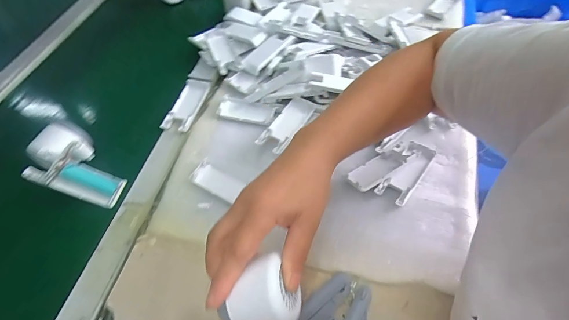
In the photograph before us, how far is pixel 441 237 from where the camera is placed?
0.393 m

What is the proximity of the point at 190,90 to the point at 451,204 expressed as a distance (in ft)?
1.379

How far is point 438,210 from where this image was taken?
0.409m

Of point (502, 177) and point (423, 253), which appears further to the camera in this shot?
point (423, 253)

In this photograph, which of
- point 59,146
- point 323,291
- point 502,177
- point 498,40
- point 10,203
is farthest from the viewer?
point 10,203

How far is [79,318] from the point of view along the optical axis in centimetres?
34.9

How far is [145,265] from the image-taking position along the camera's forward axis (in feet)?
1.225

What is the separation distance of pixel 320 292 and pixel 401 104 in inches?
8.61

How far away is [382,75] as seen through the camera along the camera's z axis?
336 millimetres

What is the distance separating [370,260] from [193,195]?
9.14 inches

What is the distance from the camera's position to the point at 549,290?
205 mm

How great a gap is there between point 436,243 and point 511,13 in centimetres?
64.7

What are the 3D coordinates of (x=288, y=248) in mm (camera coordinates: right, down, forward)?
(3, 70, 257)

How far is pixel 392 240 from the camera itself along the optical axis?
392mm

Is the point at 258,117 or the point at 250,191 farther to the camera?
the point at 258,117

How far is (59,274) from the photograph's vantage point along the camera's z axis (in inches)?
25.58

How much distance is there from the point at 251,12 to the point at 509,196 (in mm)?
528

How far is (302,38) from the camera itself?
560 millimetres

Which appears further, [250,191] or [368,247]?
[368,247]

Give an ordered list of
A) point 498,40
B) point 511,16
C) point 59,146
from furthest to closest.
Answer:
point 511,16, point 59,146, point 498,40

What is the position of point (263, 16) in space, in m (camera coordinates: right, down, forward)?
(-0.039, -0.273, 0.617)

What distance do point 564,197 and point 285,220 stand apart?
187 mm

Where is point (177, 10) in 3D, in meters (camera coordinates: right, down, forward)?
(-0.241, -0.338, 0.731)
